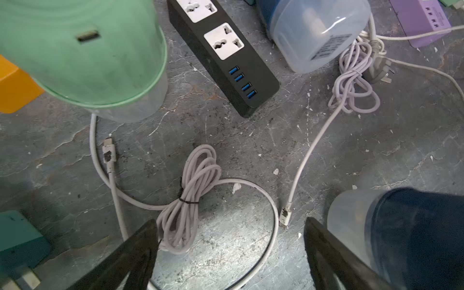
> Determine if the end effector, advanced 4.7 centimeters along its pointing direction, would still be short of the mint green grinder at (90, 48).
nope
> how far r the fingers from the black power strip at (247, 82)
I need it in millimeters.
~136 millimeters
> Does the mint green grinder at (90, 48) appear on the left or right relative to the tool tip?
left
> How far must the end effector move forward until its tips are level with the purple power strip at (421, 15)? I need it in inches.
~10.5 inches
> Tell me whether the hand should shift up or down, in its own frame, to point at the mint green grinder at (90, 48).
up
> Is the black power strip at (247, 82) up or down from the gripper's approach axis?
up
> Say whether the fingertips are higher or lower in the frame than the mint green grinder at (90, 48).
lower
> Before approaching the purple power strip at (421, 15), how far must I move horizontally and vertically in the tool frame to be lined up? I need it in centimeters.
32.0 centimeters to the right and 13.8 centimeters up
